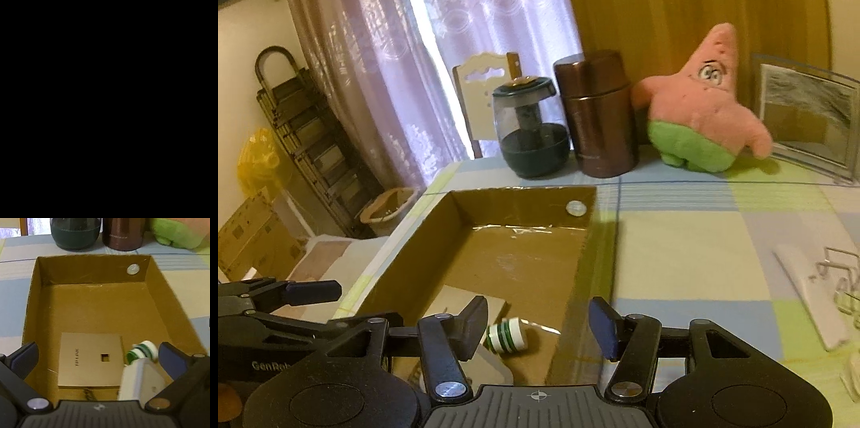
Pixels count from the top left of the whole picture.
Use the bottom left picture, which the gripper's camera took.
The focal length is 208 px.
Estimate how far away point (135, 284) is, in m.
0.404
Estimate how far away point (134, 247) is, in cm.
51.2
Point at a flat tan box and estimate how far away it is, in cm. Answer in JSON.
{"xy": [90, 359], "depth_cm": 27.1}
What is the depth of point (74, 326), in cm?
32.0
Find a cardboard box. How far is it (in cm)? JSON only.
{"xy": [171, 295], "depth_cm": 31.0}
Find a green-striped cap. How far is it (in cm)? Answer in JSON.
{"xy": [145, 350], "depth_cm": 26.0}
